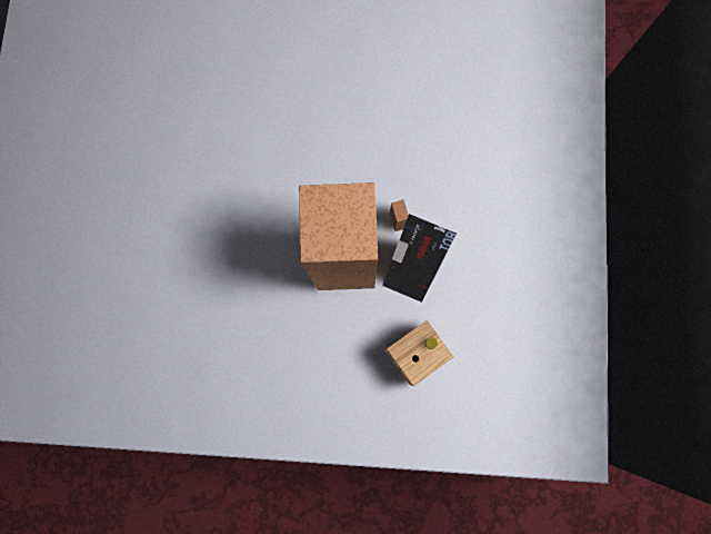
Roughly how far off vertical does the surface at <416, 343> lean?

90 degrees

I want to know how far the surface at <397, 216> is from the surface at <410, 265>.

7.5 cm

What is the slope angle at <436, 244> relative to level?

66 degrees

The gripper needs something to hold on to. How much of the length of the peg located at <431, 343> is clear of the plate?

1.2 cm

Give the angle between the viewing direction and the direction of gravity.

10 degrees

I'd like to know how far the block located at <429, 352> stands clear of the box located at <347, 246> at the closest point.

8.4 cm

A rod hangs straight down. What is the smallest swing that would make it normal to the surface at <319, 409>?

0 degrees

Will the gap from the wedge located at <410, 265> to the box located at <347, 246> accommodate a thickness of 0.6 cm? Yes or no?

Yes

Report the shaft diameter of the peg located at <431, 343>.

1.5 cm

